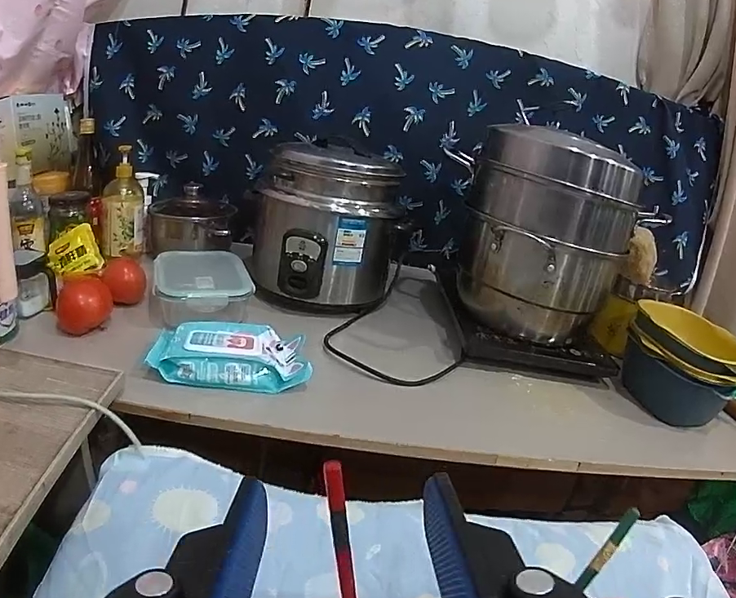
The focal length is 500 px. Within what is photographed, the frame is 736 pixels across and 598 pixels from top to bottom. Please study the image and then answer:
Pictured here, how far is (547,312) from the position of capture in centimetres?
73.6

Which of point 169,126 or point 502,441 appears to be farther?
point 169,126

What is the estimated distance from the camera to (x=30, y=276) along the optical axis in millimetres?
633

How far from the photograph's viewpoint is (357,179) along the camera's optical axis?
76.7 cm

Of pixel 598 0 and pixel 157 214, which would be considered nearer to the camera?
pixel 157 214

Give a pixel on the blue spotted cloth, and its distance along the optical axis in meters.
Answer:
(148, 538), 0.363 meters

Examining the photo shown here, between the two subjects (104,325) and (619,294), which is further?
(619,294)

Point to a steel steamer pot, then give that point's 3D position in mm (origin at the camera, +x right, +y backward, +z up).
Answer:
[553, 244], at (266, -687, 83)

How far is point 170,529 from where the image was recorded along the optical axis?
1.247 ft

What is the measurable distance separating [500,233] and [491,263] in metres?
0.051

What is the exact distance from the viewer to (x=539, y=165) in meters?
0.678

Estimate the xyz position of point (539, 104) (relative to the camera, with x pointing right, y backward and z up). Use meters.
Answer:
(0.362, -0.965, 0.418)

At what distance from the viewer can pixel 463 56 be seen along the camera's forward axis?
0.931m

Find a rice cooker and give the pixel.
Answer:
[329,230]

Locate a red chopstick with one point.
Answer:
(346, 586)

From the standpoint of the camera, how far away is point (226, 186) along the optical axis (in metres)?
1.057

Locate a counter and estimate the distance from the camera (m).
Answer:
(423, 414), 0.608 m

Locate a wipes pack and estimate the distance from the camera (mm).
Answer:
(228, 356), 576 mm

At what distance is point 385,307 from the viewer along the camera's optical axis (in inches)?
36.11

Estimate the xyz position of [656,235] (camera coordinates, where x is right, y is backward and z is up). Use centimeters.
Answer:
(63.8, -98.0, 15.6)

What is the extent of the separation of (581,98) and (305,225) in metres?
0.675

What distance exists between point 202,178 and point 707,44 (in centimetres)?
122.6

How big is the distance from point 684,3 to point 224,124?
1119 millimetres
